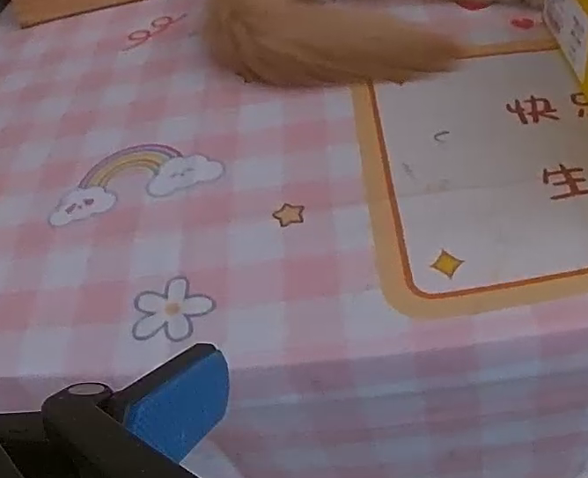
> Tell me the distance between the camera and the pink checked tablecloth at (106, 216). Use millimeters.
352 millimeters
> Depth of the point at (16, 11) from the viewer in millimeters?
546 millimeters
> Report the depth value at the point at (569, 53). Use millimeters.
379 millimeters
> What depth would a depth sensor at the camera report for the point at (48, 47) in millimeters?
516 millimeters
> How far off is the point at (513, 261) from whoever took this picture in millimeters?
284 millimeters
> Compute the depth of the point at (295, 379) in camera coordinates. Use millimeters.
273 millimeters
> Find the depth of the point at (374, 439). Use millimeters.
300 millimeters
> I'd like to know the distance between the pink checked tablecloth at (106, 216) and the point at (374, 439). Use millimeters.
182 millimeters
